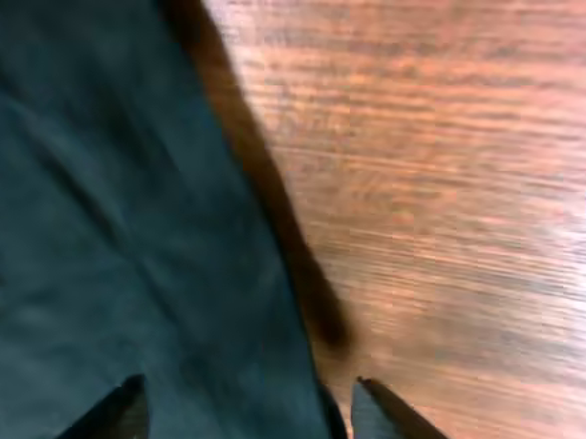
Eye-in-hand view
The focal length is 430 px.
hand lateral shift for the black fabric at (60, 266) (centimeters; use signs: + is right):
-4.8
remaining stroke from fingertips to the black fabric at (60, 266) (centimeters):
1.9
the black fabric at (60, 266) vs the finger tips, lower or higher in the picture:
higher
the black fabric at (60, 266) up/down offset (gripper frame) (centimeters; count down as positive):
-2.2
